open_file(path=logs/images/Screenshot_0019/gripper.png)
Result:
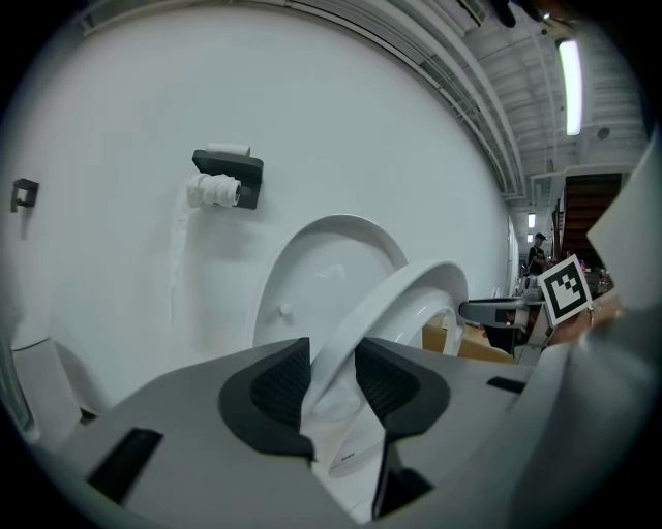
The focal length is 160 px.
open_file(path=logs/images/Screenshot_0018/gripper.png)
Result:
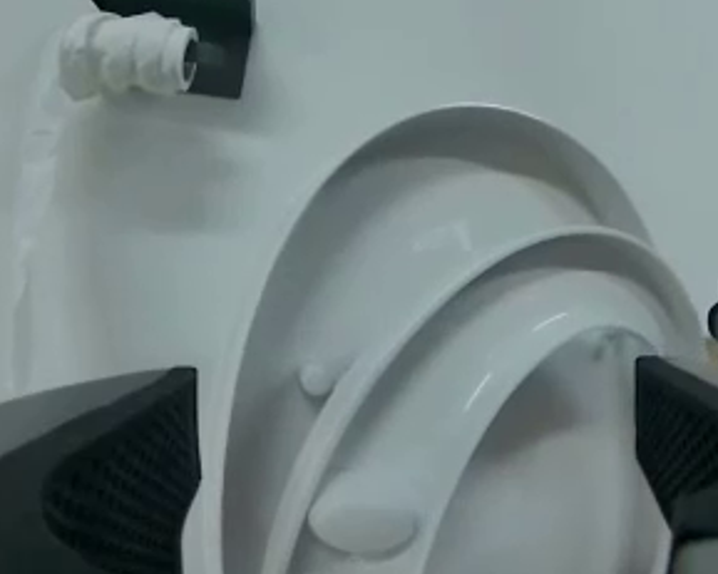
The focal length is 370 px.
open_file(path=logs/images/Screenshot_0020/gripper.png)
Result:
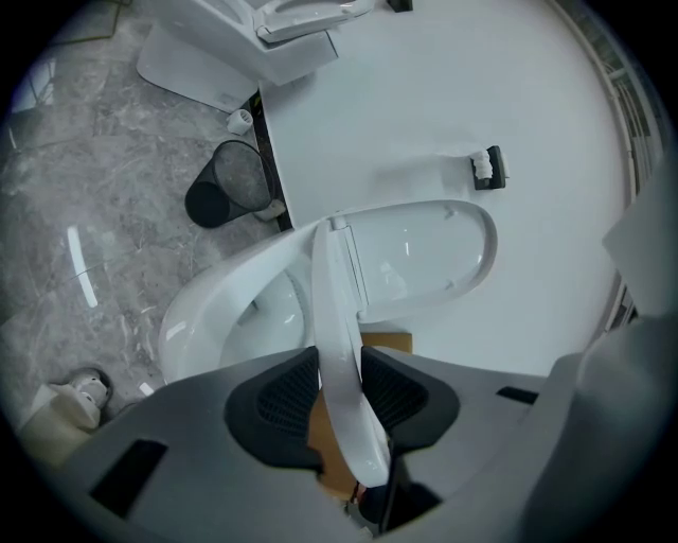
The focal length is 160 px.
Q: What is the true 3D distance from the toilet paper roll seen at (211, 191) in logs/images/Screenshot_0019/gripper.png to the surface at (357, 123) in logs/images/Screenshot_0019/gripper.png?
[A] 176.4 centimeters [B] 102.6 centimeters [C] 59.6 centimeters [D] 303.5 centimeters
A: [C]
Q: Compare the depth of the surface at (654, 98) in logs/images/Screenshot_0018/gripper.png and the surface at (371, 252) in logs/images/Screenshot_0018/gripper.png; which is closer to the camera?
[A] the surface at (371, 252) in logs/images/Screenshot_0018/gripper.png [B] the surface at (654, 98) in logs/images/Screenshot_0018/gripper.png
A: [A]
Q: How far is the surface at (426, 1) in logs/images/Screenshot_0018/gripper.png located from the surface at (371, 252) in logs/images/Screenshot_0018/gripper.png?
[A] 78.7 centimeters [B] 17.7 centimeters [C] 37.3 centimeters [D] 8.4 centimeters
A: [C]
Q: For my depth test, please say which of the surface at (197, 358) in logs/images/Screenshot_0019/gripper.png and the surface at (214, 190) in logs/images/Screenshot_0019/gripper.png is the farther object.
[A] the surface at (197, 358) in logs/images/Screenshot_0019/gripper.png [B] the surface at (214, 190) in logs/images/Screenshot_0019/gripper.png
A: [A]
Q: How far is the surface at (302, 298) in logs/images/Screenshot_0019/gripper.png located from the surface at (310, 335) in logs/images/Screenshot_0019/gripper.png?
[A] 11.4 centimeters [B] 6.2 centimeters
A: [B]
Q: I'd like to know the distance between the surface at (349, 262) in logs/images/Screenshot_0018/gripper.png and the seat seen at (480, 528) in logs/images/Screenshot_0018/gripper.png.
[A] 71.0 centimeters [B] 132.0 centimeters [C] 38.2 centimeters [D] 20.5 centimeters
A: [D]
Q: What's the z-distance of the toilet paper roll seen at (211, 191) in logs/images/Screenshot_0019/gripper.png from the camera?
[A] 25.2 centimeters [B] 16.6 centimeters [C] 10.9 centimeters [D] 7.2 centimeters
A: [A]
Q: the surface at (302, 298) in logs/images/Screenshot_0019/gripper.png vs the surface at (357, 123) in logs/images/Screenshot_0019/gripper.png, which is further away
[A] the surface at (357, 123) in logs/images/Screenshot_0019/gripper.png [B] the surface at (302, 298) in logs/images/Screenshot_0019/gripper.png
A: [A]
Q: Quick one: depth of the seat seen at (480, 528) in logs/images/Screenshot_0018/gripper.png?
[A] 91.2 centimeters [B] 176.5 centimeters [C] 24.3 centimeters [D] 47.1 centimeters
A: [C]
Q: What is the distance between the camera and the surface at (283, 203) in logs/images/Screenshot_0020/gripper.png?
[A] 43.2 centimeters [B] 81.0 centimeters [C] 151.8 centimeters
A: [B]
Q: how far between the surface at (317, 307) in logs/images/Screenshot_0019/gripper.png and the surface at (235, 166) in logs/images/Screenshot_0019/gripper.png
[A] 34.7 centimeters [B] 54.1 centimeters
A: [A]
